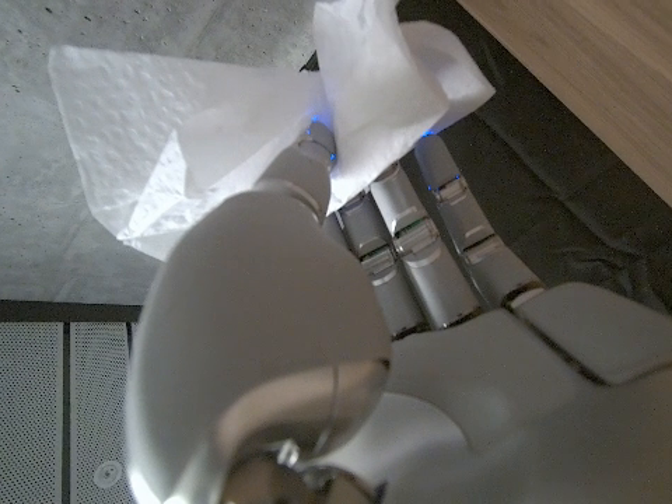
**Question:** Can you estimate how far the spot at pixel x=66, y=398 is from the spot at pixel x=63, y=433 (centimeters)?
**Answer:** 10.0 centimeters

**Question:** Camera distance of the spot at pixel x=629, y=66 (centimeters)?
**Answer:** 25.3 centimeters

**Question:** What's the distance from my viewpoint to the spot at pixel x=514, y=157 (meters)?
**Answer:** 0.448 meters

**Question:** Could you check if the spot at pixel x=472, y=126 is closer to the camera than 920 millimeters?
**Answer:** yes

